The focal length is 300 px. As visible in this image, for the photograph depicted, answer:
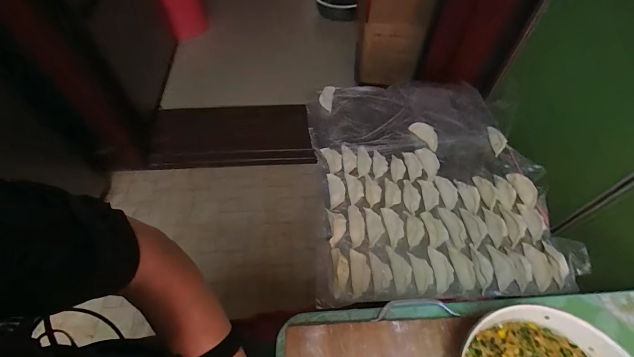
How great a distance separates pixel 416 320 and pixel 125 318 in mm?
437

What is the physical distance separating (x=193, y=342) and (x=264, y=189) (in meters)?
0.888

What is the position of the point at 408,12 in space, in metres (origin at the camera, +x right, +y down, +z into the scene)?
(0.310, -0.561, 1.024)

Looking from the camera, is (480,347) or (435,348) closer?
(480,347)

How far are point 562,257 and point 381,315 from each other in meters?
0.311

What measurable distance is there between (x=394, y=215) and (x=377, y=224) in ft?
0.111

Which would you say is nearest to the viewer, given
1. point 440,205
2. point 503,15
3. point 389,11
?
point 440,205

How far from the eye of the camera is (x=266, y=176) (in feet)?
3.963

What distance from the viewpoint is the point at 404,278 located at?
1.555 feet

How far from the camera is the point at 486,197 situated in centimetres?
55.2

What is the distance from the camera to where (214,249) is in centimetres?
98.2

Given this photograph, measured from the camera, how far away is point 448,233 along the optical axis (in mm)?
523

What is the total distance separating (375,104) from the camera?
0.725 metres

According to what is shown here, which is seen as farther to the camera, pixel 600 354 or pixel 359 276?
pixel 359 276

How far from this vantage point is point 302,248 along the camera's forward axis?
0.992 metres

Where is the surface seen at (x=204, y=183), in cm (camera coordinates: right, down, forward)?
(-40.8, 1.7, 110.1)

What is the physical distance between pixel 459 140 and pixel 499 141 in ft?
0.252

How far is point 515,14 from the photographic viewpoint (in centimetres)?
86.6

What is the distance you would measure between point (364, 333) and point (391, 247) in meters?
0.153

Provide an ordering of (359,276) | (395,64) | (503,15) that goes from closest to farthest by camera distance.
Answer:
1. (359,276)
2. (503,15)
3. (395,64)

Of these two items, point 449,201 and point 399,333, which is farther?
point 449,201

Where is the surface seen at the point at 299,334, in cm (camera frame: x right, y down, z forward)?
(-2.3, 20.2, 39.4)

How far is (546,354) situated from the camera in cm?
32.6
